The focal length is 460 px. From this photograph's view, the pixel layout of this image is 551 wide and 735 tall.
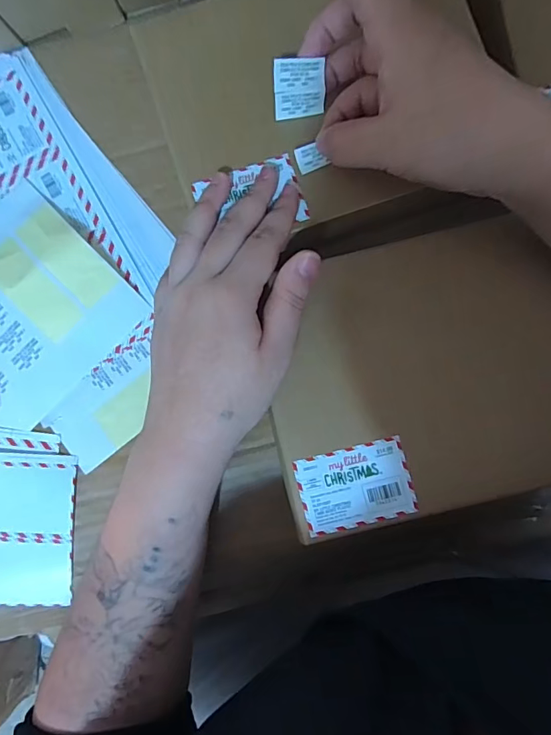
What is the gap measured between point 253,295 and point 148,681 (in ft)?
0.754

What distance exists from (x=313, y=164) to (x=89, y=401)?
0.212m

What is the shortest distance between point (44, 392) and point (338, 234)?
0.733ft

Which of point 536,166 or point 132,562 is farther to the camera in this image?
point 132,562

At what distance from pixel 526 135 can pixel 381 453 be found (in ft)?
0.550

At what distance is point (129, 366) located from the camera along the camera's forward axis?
12.36 inches

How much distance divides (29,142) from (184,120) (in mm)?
122

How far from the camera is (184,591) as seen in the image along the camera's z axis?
0.261m

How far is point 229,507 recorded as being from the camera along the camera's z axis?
30.5 cm

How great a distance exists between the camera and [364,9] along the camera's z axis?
0.728 ft

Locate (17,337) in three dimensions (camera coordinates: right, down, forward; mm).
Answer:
(-176, -20, 305)

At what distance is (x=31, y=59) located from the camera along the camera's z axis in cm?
34.0

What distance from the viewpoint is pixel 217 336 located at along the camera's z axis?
0.781ft

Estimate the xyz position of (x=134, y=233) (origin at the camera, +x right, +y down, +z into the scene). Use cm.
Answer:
(-10.0, -9.4, 32.4)

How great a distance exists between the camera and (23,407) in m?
0.306

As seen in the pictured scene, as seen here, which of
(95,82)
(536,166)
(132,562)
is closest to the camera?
(536,166)

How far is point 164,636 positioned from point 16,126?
0.357 metres

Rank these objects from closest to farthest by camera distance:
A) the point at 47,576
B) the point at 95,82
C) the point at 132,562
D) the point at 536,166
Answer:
1. the point at 536,166
2. the point at 132,562
3. the point at 47,576
4. the point at 95,82

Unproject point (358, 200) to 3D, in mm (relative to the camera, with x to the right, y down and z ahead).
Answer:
(50, -101, 287)

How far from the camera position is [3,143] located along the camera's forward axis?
32.8 cm

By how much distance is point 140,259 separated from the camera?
31.9cm

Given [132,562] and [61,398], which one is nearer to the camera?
[132,562]

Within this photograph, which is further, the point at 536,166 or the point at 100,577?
the point at 100,577
